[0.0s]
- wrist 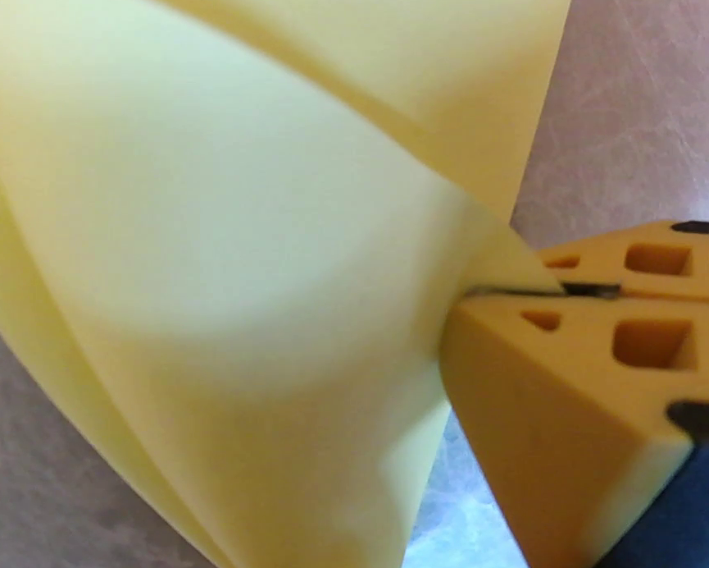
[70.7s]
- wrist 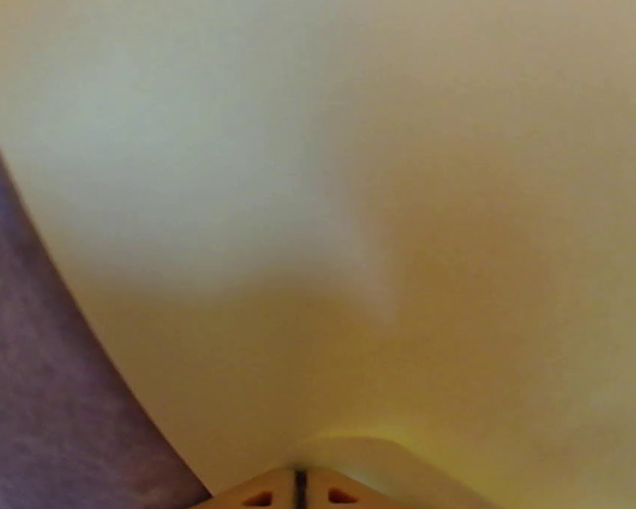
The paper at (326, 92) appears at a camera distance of 2.0 inches.
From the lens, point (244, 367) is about 2.5 inches away.
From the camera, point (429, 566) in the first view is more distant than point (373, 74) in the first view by 1.4 inches.
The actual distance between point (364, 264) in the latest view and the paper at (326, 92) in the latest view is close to 0.8 inches.
